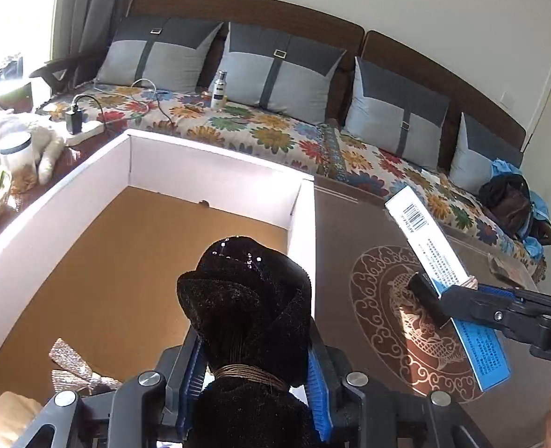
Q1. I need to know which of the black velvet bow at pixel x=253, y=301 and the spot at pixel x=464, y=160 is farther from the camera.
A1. The spot at pixel x=464, y=160 is further away.

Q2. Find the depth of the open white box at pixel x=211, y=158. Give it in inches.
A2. Maybe 16.5 in.

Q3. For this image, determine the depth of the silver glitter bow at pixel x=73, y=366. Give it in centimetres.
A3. Close to 16.8 cm.

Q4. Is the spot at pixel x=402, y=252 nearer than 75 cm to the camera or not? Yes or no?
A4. Yes.

